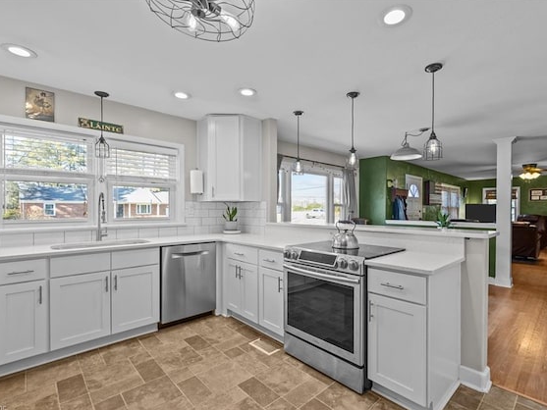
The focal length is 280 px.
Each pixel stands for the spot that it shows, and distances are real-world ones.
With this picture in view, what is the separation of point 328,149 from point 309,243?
3.59 metres

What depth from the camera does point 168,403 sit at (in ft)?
6.16

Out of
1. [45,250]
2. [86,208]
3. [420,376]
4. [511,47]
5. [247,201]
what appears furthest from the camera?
[247,201]

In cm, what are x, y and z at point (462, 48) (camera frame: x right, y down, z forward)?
(137, -114, 199)

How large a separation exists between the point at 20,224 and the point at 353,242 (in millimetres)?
3055

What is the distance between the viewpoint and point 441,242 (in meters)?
2.10

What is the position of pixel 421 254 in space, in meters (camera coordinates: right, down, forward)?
(1.13, 0.38, 2.10)

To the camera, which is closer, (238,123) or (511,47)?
(511,47)

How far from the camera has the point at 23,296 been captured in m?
2.27

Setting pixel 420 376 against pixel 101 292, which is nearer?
pixel 420 376

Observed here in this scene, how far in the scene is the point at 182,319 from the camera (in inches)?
122

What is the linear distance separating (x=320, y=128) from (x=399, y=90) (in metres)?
1.56

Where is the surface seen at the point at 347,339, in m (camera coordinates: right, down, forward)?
(0.52, 0.94, 1.97)

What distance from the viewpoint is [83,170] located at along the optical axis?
10.2ft

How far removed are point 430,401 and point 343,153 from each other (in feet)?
16.8

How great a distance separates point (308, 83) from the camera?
2690mm

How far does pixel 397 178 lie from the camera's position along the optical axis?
21.7 feet

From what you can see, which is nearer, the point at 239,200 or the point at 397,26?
the point at 397,26

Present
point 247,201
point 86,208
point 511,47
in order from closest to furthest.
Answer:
point 511,47 → point 86,208 → point 247,201

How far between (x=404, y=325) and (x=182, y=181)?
302cm

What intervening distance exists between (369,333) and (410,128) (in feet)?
11.0

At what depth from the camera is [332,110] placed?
3.44 metres

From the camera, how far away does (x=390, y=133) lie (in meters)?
4.48
